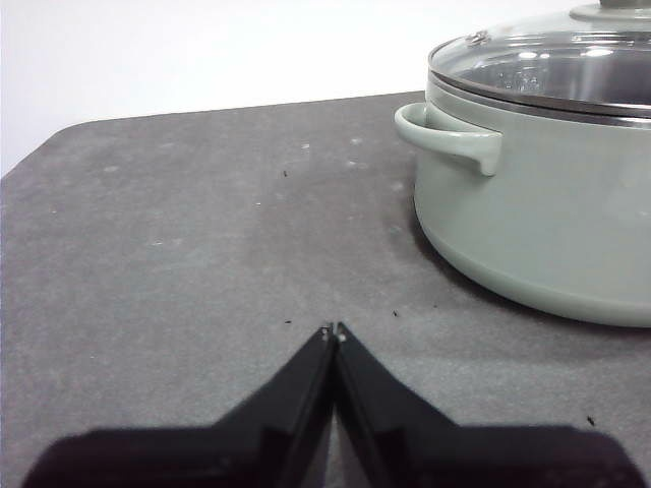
The sage-green steamer at pixel <529, 225> sits 25.6 cm from the camera.
The camera's distance to point <299, 382> comes out to 9.5 cm.
The segment joining point <435, 250> and point <299, 382> has a length of 29.2 cm.
The vector from the sage-green steamer at pixel <529, 225> to point <137, 309> has a length of 26.6 cm.
From the viewpoint of this photo, point <137, 309> is 33.3 cm away.
Seen from the camera, point <332, 74> lies at a depth of 75.0 cm.
The real-world distance between point <35, 362> and point <332, 74> is approximately 60.5 cm.
With point <35, 362> set to zero depth, point <435, 250> sits at 7.7 cm.
